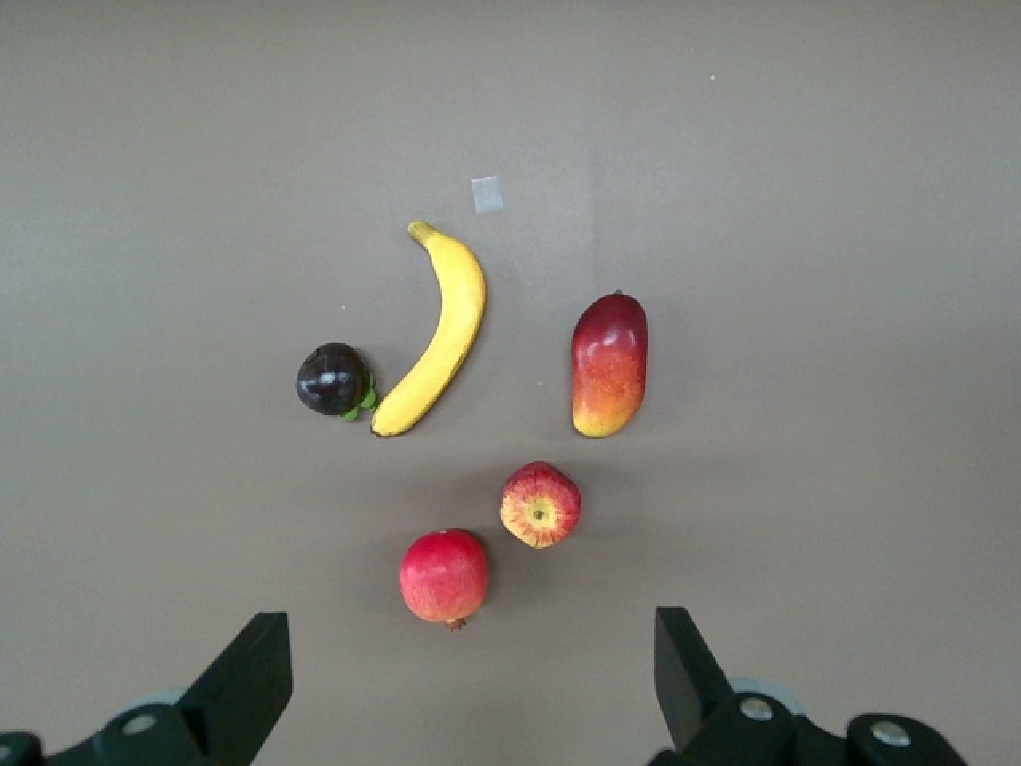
Measured across, the pomegranate @ column 445, row 575 comes to 8 centimetres.
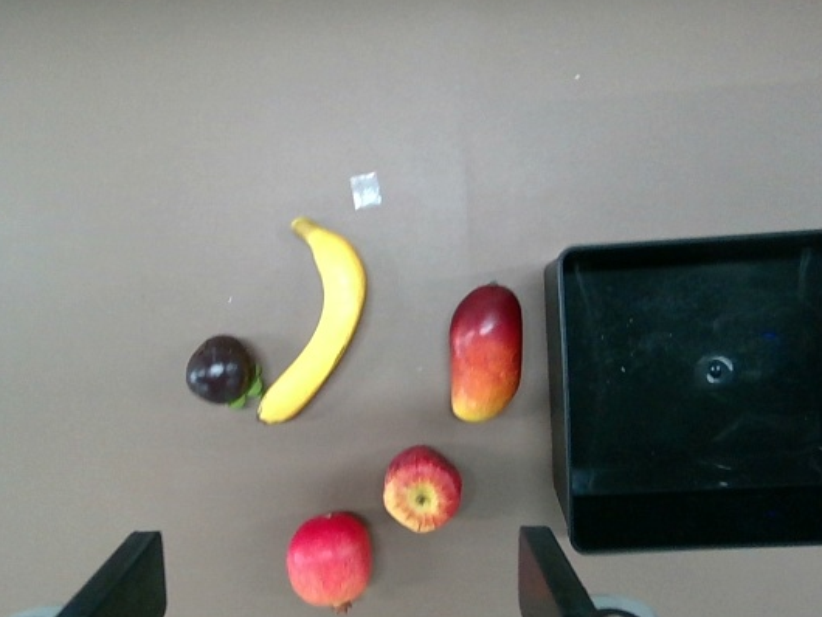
Measured across, the apple @ column 422, row 489 comes to 7 centimetres.
